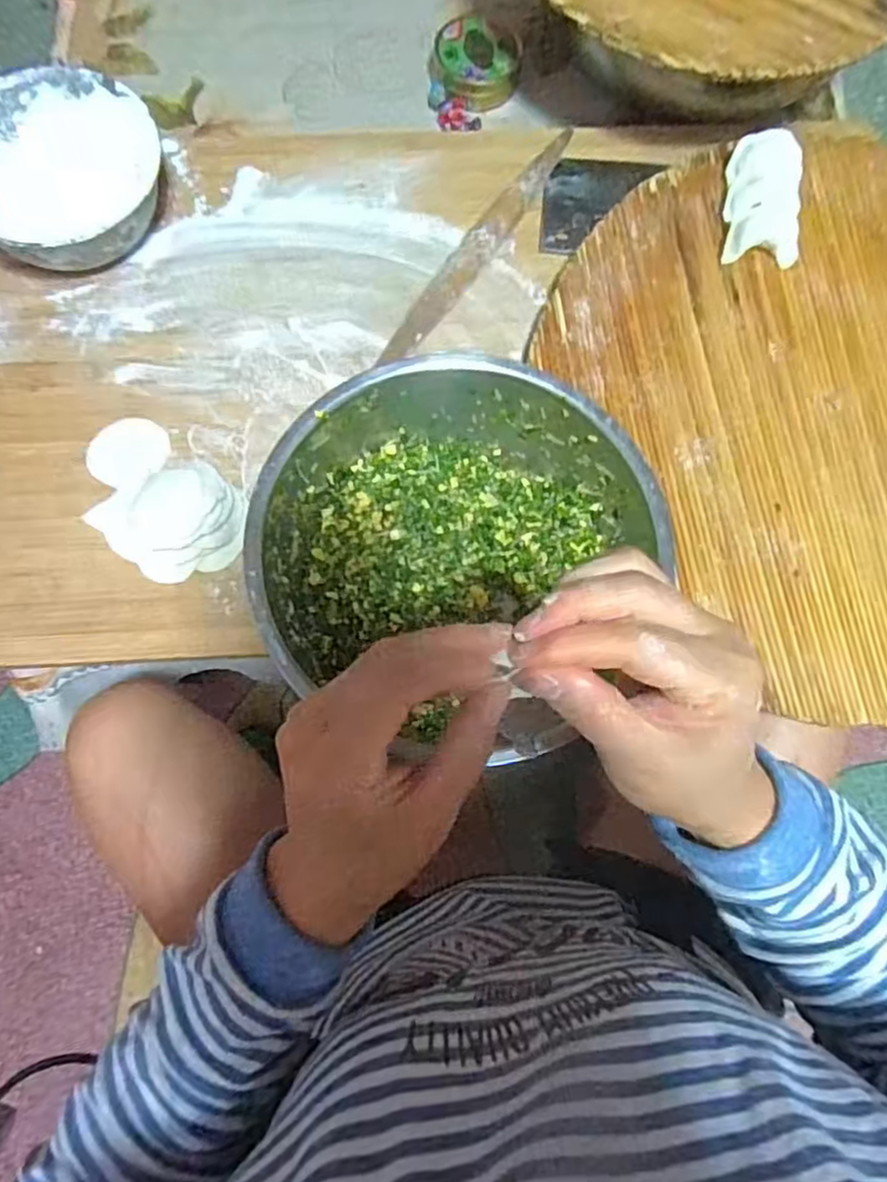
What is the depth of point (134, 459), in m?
0.50
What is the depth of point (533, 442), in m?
0.39
